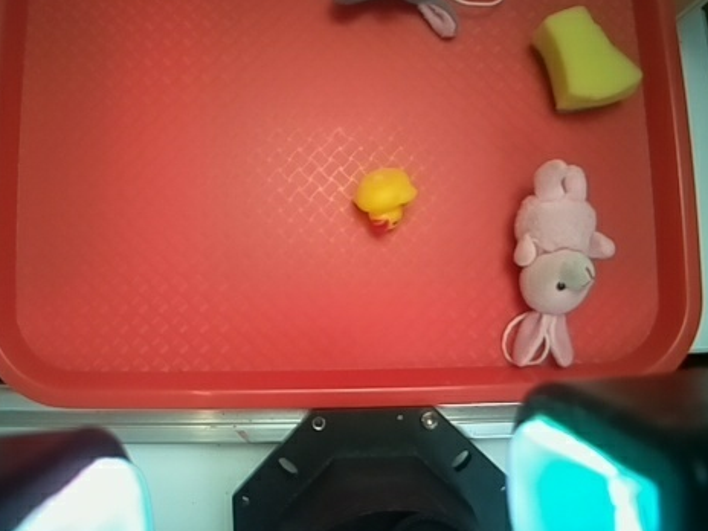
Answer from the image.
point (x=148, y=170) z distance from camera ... 0.287 metres
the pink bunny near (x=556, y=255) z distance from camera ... 0.266 metres
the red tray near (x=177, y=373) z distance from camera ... 0.279 metres
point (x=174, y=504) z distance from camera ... 0.275 metres
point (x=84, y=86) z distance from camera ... 0.288 metres
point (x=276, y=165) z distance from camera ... 0.291 metres
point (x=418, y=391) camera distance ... 0.273 metres
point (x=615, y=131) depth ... 0.304 metres
